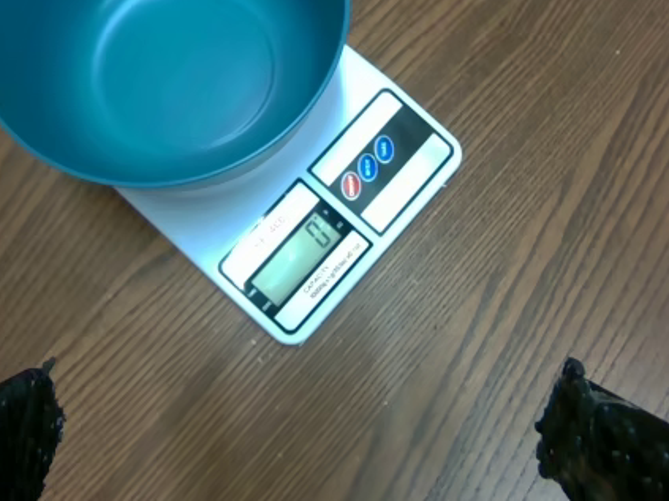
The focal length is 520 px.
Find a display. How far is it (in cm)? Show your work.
Position in the image: (313, 239)
Edges: (264, 294), (327, 223)
Apparent size = √((327 - 264)² + (294 - 223)²) = 95 px
Real size ≈ 5.2 cm
Distance = focal length × real size / apparent size = 520 × 5.2 / 95 = 28.5 cm
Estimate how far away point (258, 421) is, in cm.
28.2
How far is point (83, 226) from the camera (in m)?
0.306
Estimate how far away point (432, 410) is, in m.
0.282
